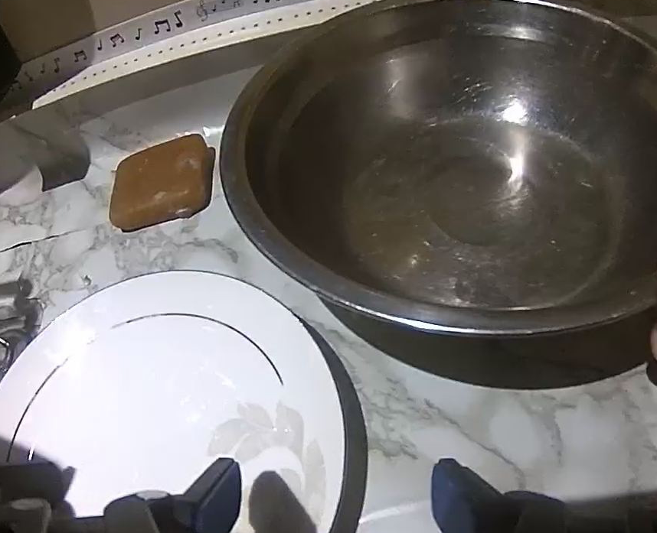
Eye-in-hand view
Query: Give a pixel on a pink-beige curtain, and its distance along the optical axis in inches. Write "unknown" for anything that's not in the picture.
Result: unknown
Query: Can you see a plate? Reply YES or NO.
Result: YES
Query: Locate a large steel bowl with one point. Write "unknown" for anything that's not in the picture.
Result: [472, 161]
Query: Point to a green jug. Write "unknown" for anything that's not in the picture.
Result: unknown
